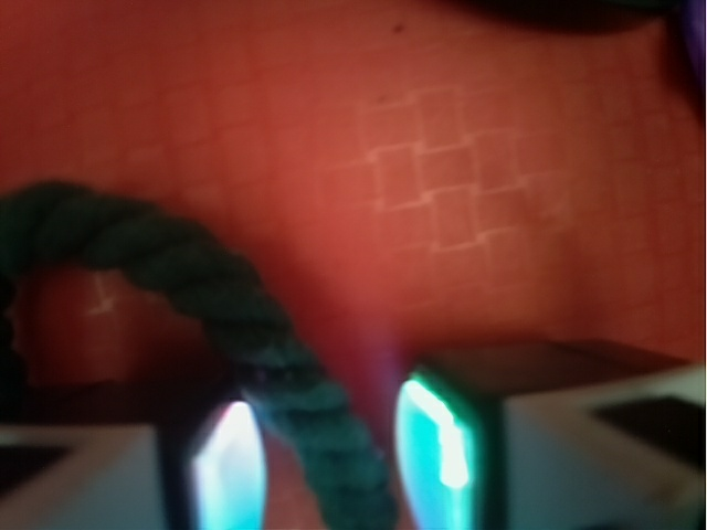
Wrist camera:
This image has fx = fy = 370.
Operator: how far is pixel x=286, y=201 from pixel x=612, y=155 in real life
A rough figure will do.
Robot: Around 2 inches, point to point.
Operator: Where along the depth axis is pixel x=298, y=128, counting from the camera? A rough figure will do.
Robot: 2 inches, roughly.
Operator: Camera distance of pixel x=286, y=201? A rough figure will do.
Robot: Looks like 2 inches.
